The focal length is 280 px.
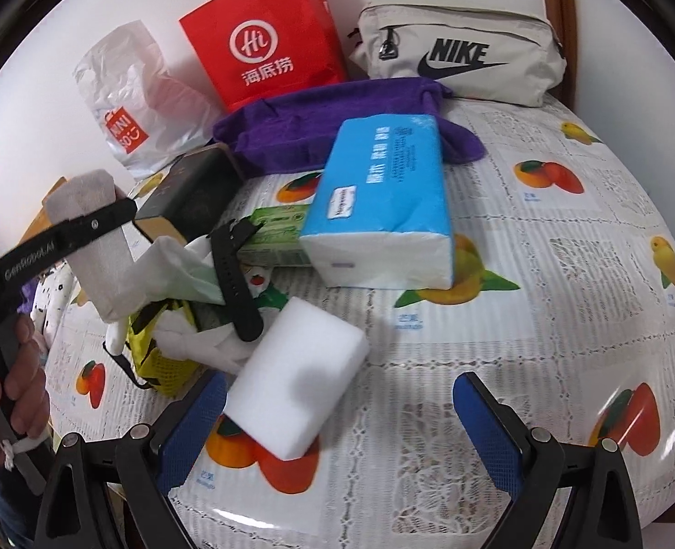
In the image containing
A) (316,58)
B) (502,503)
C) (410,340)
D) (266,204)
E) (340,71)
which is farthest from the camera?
(340,71)

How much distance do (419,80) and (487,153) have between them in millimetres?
188

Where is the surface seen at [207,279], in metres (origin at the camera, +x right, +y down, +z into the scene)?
(-0.097, 0.002, 0.194)

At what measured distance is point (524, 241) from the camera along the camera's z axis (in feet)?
0.608

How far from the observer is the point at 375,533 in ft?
0.334

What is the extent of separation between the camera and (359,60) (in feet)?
1.290

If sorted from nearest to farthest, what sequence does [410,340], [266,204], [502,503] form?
1. [502,503]
2. [410,340]
3. [266,204]

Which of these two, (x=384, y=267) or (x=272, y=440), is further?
(x=384, y=267)

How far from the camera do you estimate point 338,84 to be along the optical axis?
391mm

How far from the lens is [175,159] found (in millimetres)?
482

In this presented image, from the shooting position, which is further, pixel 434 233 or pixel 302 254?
pixel 302 254

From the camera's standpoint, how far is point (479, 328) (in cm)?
15.8

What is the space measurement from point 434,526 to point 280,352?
12.7cm

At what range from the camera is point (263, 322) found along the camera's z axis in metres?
0.191

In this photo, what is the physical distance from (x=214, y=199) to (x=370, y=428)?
0.273 m

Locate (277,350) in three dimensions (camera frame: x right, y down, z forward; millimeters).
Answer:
(-30, 38, 136)

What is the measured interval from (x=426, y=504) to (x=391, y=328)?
11.0cm

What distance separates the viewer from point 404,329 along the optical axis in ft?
0.560

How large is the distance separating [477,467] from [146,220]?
343mm

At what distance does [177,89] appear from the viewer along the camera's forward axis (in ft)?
1.255

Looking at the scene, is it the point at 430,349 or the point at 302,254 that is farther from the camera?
the point at 302,254

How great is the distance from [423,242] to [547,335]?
0.103m

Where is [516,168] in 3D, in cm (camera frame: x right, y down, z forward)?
(18.2, -11.2, 23.3)
